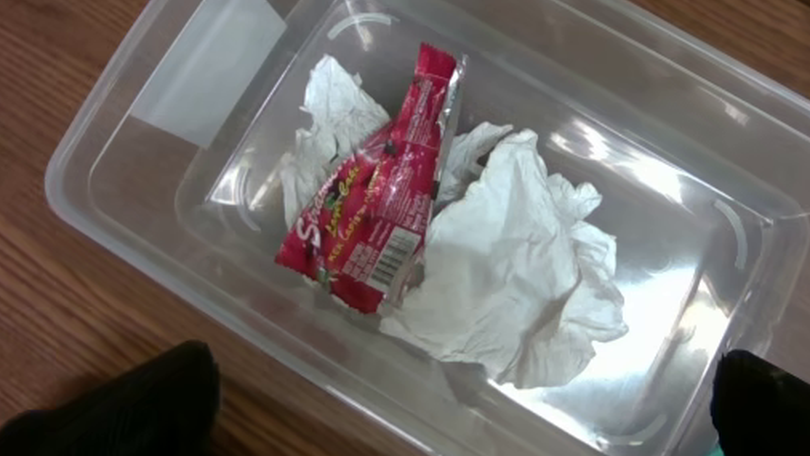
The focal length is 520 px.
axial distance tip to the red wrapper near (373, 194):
7 inches
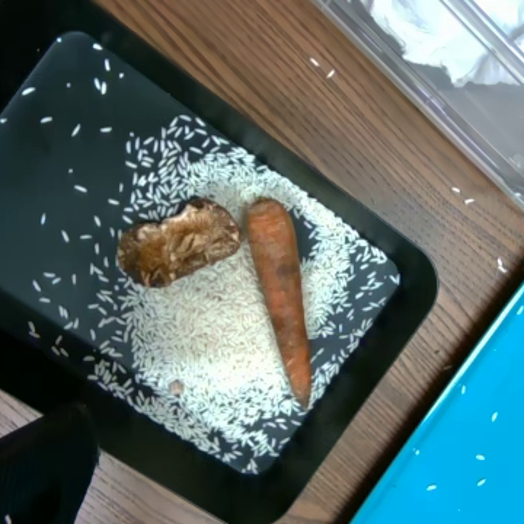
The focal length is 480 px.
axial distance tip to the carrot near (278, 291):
6 inches
